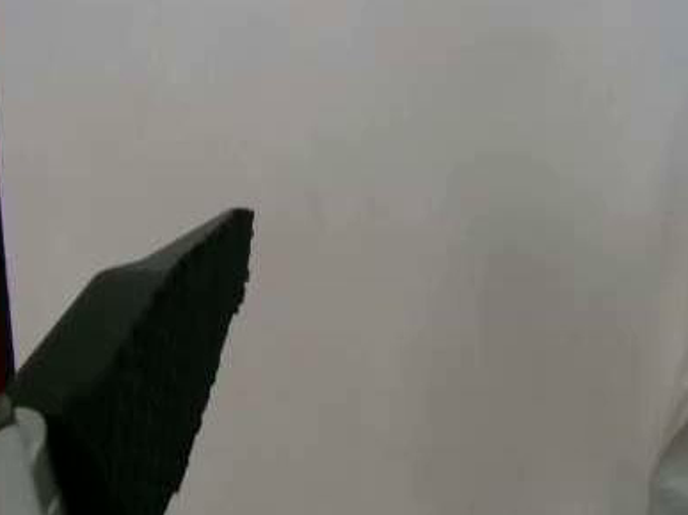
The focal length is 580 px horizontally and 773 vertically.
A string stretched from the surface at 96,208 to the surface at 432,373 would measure 35.2 centimetres.
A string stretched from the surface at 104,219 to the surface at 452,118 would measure 35.3 centimetres.
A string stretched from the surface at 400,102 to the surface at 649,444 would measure 32.5 centimetres.
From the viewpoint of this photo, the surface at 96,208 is 60.6 centimetres away.
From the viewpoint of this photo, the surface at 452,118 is 48.9 centimetres away.
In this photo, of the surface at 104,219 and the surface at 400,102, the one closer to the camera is the surface at 400,102.
